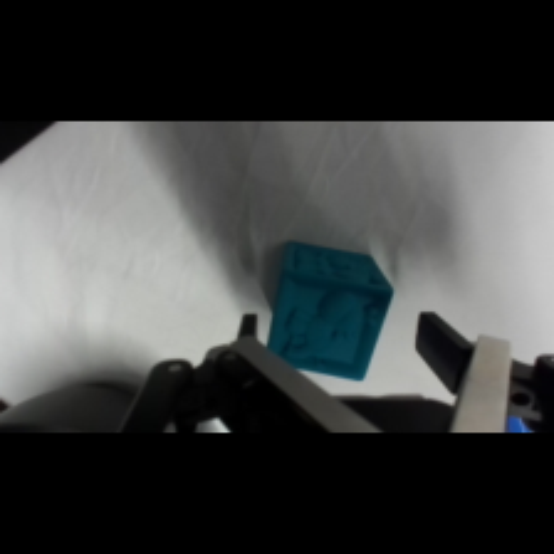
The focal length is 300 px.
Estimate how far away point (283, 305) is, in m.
0.15
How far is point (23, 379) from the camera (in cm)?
23.9
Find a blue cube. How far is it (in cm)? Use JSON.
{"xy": [332, 307], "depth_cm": 14.5}
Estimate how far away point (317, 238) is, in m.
0.18
